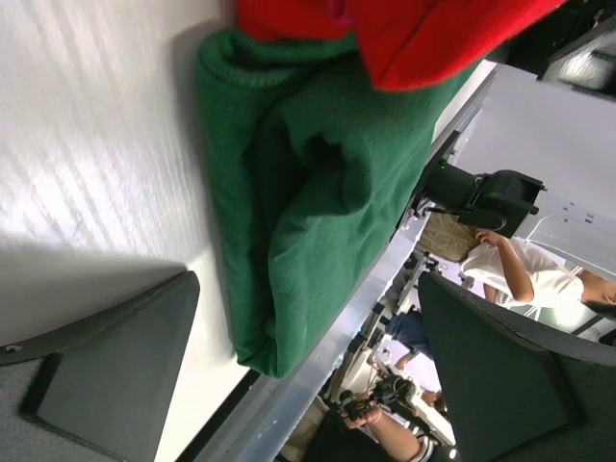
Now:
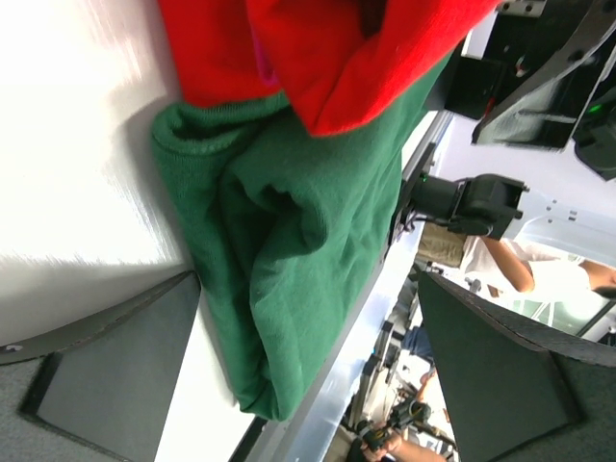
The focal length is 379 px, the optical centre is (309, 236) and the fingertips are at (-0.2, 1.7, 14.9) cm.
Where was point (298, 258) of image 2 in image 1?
[325, 218]
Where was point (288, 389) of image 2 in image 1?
[290, 348]
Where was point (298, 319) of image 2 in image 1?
[312, 280]
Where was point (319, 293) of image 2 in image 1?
[334, 257]
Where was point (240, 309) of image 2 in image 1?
[254, 262]
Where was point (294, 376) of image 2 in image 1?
[298, 337]
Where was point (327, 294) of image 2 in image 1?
[341, 260]
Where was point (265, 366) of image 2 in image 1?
[269, 323]
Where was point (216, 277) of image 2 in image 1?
[236, 224]
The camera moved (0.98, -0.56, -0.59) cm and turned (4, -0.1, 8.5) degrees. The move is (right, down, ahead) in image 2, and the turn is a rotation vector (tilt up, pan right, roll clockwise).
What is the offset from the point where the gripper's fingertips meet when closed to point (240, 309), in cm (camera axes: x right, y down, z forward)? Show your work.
Same point in image 1: (254, 262)
Lens distortion: small
Corrected for the turn = (254, 262) rotated by (-4, 0.1, -8.5) degrees = (261, 297)
Disparity in x = 261 - 240 = 21 px
Pixels from centre = 261 - 309 = -48 px
Depth = (focal length · move right - pixels from centre · move ahead) / disparity = (379 · 0.98 - (-48) · (-0.59)) / 21 = (371.42 - 28.32) / 21 = 343.1 / 21 = 16.3 cm
Right of the camera = (x - centre x) · depth / focal length = (240 - 309) · 16.3 / 379 = -3.0 cm
Down from the camera = (y - centre y) · depth / focal length = (309 - 236) · 16.3 / 379 = 3.1 cm
Offset = (right, down, depth) - fingertips = (-3.0, 3.1, 16.3) - (-0.2, 1.7, 14.9) = (-2.8, 1.4, 1.4) cm
Between the fingers? no
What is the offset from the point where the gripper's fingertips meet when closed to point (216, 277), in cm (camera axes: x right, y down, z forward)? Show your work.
Same point in image 1: (236, 224)
Lens distortion: small
Corrected for the turn = (236, 224) rotated by (-4, 0.1, -8.5) degrees = (238, 261)
Disparity in x = 238 - 216 = 22 px
Pixels from centre = 238 - 309 = -71 px
Depth = (focal length · move right - pixels from centre · move ahead) / disparity = (379 · 0.98 - (-71) · (-0.59)) / 22 = (371.42 - 41.89) / 22 = 329.53 / 22 = 15.0 cm
Right of the camera = (x - centre x) · depth / focal length = (216 - 309) · 15.0 / 379 = -3.7 cm
Down from the camera = (y - centre y) · depth / focal length = (277 - 236) · 15.0 / 379 = 1.6 cm
Offset = (right, down, depth) - fingertips = (-3.7, 1.6, 15.0) - (-0.2, 1.7, 14.9) = (-3.5, -0.1, 0.1) cm
Between the fingers? maybe
